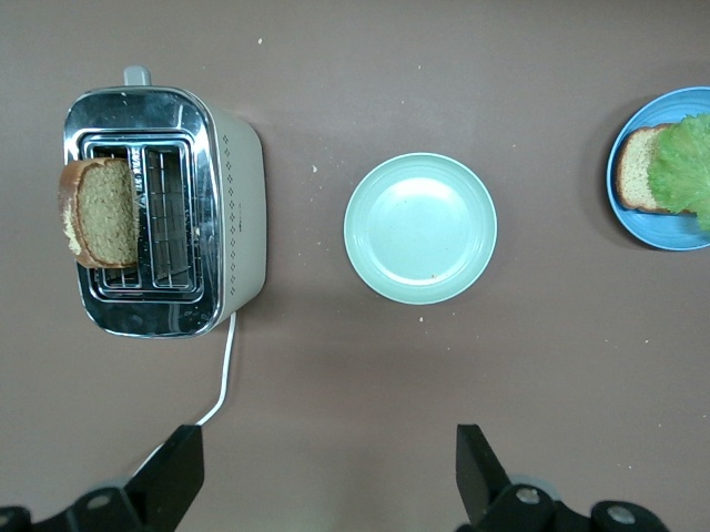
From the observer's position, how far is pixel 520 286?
59.2cm

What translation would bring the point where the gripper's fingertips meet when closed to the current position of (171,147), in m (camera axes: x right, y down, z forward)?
(-0.169, -0.180, 0.245)

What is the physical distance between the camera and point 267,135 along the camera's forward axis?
1.895ft

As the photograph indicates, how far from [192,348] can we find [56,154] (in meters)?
0.333

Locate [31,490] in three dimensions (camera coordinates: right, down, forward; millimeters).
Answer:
(-530, 356, 693)

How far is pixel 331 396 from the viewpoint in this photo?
63.4 cm

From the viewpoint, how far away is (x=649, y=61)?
0.537 m

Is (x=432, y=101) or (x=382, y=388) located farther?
(x=382, y=388)

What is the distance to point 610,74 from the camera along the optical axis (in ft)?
1.778

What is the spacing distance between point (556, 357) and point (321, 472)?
0.389m

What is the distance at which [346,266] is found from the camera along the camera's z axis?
601 mm

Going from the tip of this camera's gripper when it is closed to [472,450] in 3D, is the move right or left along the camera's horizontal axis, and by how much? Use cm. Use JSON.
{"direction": "right", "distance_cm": 4.4}

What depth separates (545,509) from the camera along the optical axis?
0.325 ft

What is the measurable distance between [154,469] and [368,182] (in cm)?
47.9

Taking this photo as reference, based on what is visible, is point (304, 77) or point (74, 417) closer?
point (304, 77)

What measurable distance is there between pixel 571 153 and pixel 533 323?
0.765 ft

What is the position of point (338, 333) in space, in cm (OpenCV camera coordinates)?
(-2.8, 8.9, 61.8)

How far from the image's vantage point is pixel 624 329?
1.946 ft

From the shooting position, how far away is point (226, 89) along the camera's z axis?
0.571 meters

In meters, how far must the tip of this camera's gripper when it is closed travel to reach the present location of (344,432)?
0.512

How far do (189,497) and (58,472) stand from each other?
0.739 metres

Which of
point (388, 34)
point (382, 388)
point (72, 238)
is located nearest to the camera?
point (72, 238)

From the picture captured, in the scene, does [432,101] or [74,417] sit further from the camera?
[74,417]

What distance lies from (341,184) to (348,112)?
3.72 inches

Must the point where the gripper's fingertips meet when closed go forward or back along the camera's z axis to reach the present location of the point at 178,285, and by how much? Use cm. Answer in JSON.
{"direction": "forward", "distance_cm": 26.8}

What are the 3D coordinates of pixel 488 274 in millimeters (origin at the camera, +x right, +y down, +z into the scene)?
(179, 5, 591)

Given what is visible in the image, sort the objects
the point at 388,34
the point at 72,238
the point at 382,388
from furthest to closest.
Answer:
the point at 382,388 → the point at 388,34 → the point at 72,238
